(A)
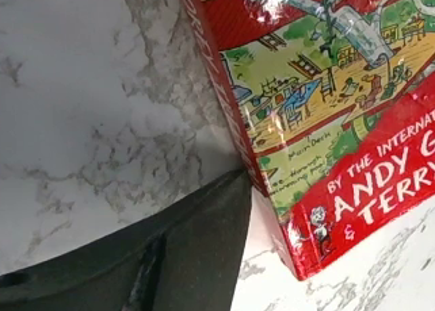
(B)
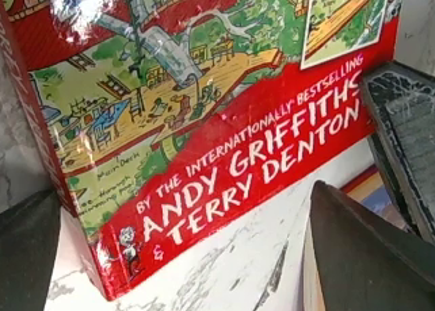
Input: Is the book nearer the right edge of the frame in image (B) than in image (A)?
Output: no
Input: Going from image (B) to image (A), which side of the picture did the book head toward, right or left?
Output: right
